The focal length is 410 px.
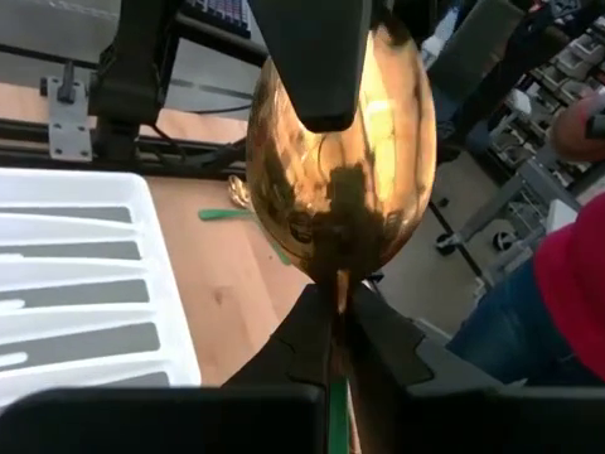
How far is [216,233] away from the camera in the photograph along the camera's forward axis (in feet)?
1.98

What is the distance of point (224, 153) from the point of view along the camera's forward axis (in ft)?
2.18

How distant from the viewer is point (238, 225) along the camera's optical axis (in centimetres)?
63.6

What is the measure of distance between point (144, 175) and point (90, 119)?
122 millimetres

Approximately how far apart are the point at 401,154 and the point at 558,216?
1498 millimetres

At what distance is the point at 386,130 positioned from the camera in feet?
0.30

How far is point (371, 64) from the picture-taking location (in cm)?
9.0

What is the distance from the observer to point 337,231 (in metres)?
0.09

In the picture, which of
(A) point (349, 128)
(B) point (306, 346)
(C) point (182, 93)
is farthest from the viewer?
(C) point (182, 93)

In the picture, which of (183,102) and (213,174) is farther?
(183,102)

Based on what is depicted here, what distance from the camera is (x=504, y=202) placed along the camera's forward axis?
2.10 m

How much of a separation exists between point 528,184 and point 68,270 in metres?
2.05

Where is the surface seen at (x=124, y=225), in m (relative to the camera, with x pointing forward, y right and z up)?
(0.524, -0.229, 0.002)

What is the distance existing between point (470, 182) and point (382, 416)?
11.192ft

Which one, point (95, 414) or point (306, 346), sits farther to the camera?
point (306, 346)

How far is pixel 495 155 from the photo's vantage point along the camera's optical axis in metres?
3.52

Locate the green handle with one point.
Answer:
(335,404)

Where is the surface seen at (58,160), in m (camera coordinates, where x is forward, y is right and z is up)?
(0.543, -0.325, 0.088)
